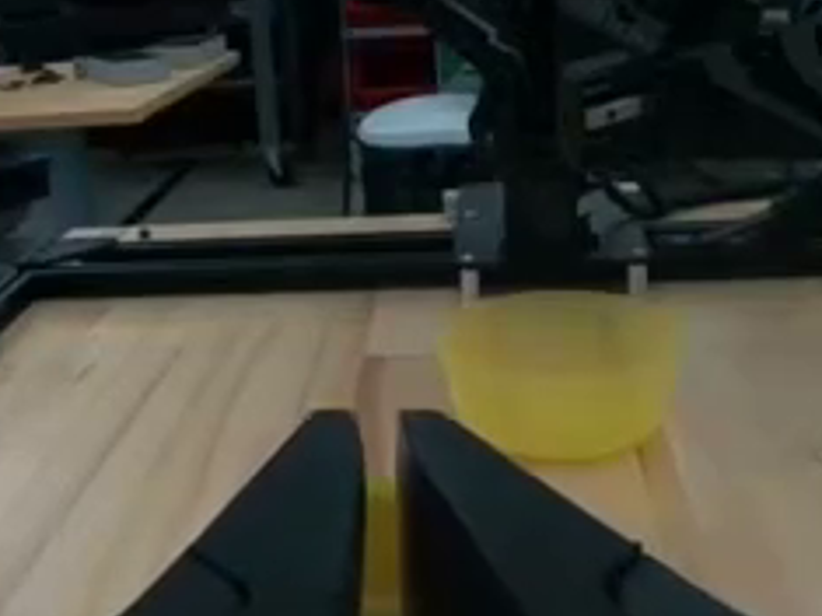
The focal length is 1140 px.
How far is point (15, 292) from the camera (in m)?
0.785
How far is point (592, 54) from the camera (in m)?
0.613
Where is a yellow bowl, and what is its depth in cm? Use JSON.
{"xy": [550, 393], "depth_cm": 53.3}
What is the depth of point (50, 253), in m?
0.862
